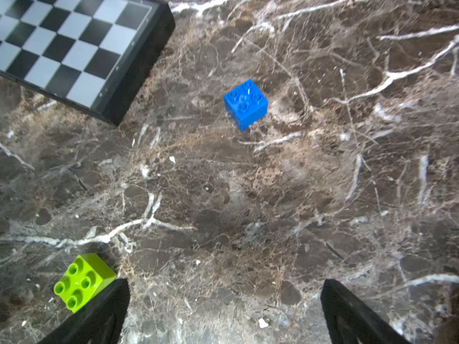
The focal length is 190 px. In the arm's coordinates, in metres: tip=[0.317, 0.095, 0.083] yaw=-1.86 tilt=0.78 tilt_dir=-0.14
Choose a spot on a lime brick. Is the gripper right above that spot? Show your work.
Lime brick: pixel (83, 281)
Where the gripper would land: (237, 267)
Error right in the image ≈ -0.124 m
Error up in the image ≈ -0.011 m
Image right, in the arm's axes = (cos(yaw), sin(yaw)) = (cos(-1.86), sin(-1.86)) = (-0.285, -0.958)
Image up, in the arm's axes = (-sin(yaw), cos(yaw)) = (0.958, -0.285)
Move = error right · image right + error up · image up = -0.124 · (-0.285, -0.958) + (-0.011) · (0.958, -0.285) = (0.025, 0.122) m
Goal = tip + move = (0.317, 0.095) + (0.025, 0.122) = (0.342, 0.217) m
Distance to move = √(0.025² + 0.122²) = 0.125 m
Lined up (within 0.02 m)? 0.125 ≥ 0.02, so no
